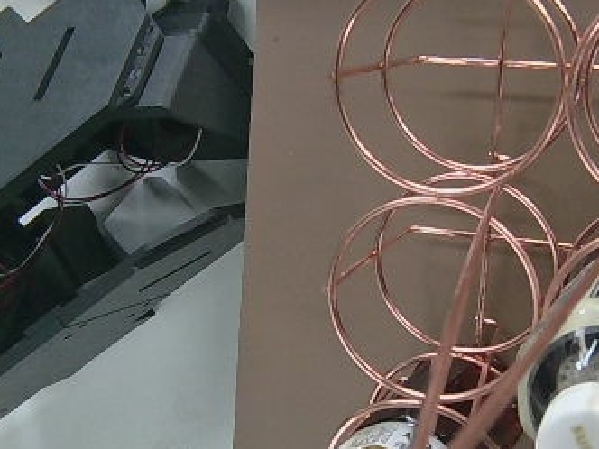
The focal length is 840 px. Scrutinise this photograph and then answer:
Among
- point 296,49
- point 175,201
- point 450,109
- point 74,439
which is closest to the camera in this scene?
point 450,109

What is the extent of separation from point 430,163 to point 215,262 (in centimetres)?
22.3

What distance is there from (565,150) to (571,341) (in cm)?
17.2

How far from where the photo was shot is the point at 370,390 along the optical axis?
18.57 inches

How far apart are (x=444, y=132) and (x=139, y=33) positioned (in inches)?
7.12

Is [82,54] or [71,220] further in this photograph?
[71,220]

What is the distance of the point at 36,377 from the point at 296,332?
0.214 m

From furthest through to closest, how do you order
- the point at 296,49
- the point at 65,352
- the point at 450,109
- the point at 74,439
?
the point at 74,439 → the point at 65,352 → the point at 296,49 → the point at 450,109

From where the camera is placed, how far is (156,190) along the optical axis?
618mm

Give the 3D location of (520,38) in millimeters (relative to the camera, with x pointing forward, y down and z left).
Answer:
(424, -94, -112)

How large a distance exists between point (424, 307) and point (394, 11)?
0.523 ft

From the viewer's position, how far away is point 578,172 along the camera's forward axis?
0.418 metres

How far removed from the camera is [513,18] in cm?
42.5

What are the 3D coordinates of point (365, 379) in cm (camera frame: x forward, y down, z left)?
(47.2, 8.8, -3.7)

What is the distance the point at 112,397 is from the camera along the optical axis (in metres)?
0.666

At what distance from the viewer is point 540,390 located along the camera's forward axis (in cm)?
27.7

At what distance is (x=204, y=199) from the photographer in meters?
0.609

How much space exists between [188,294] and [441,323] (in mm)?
238

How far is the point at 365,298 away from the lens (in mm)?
468

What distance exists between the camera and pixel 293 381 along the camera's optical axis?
489 millimetres

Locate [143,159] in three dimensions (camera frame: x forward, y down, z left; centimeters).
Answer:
(57.7, -4.4, 10.5)

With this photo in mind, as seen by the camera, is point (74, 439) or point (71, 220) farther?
point (74, 439)

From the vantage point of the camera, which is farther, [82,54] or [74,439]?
[74,439]
